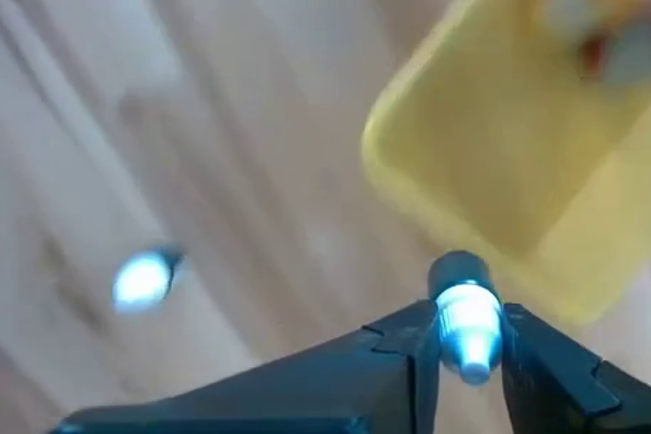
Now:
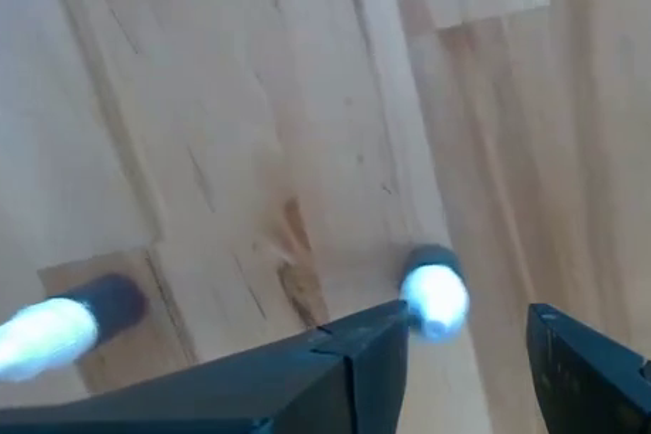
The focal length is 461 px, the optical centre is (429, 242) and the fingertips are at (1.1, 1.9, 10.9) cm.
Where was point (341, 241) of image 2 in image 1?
[97, 248]
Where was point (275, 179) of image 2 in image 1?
[34, 226]
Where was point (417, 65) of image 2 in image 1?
[112, 136]
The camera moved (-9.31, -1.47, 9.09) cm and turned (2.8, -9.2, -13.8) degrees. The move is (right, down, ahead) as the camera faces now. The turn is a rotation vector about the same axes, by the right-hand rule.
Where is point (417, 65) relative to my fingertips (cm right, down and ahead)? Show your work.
In image 1: (112, 136)
Lens distortion: small
With the camera's turn undone = (112, 136) rotated by (-2.8, 9.2, 13.8) degrees = (241, 110)
Shift in x = 241 − 417 = -176 px
Pixels from centre = 241 − 429 = -188 px
Depth = (focal length × move right − pixels from centre × move ahead) / shift = (461 × (-9.31) − (-188) × 9.09) / (-176) = (-4291.91 − (-1708.92)) / (-176) = -2582.99 / (-176) = 14.7 cm
Right of the camera = (x − centre x) × depth / focal length = (417 − 429) × 14.7 / 461 = -0.4 cm
Down from the camera = (y − centre y) × depth / focal length = (65 − 242) × 14.7 / 461 = -5.6 cm
Offset = (right, down, depth) − fingertips = (-0.4, -5.6, 14.7) − (1.1, 1.9, 10.9) = (-1.5, -7.5, 3.8) cm
Between the fingers? no
